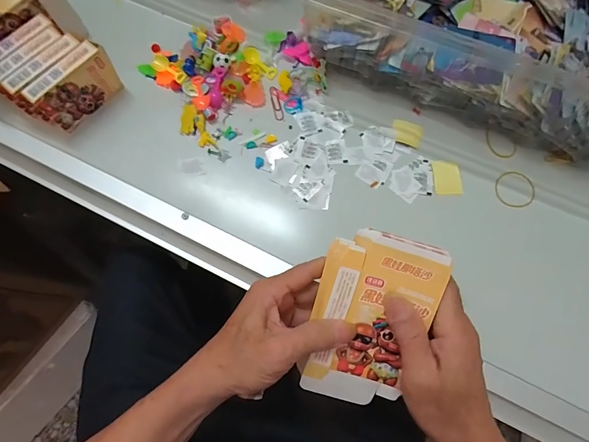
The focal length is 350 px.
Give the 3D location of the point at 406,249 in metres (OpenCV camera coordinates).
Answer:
(0.089, 0.022, 0.279)

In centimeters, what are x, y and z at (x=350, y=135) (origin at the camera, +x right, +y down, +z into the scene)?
(6.9, -10.4, 43.4)

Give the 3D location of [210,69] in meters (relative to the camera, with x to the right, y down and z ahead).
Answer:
(-0.108, -0.193, 0.452)

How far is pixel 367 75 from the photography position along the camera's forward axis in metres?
0.43

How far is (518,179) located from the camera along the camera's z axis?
411 mm

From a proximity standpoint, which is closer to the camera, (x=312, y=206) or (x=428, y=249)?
(x=428, y=249)

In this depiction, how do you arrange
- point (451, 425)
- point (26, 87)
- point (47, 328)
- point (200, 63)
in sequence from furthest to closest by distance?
point (47, 328) → point (200, 63) → point (26, 87) → point (451, 425)

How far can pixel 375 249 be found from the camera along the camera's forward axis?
28.1cm

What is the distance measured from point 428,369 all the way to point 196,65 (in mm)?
427

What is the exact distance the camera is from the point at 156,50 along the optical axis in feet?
1.53

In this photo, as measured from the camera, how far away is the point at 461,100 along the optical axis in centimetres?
40.6

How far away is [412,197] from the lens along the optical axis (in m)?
0.41

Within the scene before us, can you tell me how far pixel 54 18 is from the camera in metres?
0.43

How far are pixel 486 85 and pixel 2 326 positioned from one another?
82.1 centimetres

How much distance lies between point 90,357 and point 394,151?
1.607ft

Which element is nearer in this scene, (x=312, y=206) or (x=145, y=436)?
(x=145, y=436)

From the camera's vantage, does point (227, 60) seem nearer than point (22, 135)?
Yes

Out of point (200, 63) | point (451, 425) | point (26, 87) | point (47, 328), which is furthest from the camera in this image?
point (47, 328)

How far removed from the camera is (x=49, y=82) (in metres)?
0.38

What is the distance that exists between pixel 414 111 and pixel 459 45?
83 millimetres

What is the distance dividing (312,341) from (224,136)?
27.2 centimetres

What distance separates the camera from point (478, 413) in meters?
0.26

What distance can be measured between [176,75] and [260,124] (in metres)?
0.13
